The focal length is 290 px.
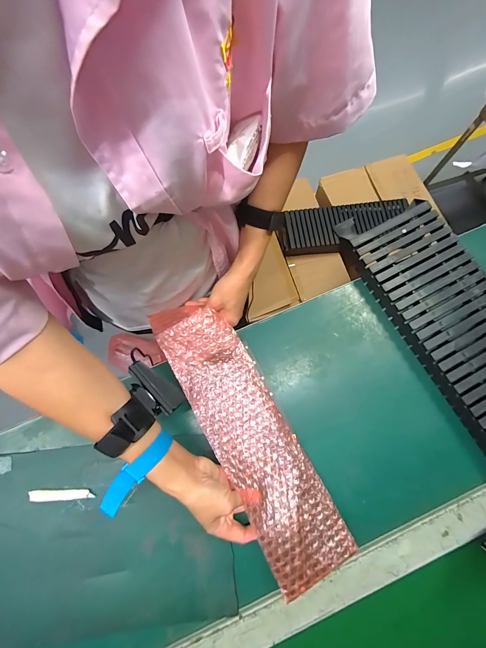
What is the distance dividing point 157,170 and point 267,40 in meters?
0.103

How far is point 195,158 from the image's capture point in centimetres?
19.1

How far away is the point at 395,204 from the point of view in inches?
37.96

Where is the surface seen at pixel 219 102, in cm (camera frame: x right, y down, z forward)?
(-1.5, -13.9, 18.5)

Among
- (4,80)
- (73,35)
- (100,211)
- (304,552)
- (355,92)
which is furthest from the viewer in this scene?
(304,552)

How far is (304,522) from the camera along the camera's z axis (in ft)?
1.115

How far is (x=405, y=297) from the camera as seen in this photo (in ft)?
1.360

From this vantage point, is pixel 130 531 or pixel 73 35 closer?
pixel 73 35

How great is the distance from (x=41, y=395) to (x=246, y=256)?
0.262 metres

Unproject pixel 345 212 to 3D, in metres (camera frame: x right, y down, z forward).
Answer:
(0.338, -0.370, 0.975)

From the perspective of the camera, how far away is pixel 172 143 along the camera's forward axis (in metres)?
0.179

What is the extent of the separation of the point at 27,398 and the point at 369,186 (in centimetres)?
120.0

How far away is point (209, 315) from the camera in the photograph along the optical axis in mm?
391

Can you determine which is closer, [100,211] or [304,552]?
[100,211]

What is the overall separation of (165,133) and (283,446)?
34.0 cm

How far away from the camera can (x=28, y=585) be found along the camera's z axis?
0.335 m

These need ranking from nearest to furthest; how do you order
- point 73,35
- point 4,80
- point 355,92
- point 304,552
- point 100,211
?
point 73,35, point 4,80, point 100,211, point 355,92, point 304,552

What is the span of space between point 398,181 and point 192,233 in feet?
3.435

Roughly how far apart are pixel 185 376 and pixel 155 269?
0.141 m

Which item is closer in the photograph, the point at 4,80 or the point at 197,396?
the point at 4,80

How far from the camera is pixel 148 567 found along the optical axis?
0.342 m

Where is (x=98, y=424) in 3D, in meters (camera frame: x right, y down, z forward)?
(-0.132, 0.092, 0.268)

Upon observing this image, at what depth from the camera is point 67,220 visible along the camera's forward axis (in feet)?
0.632
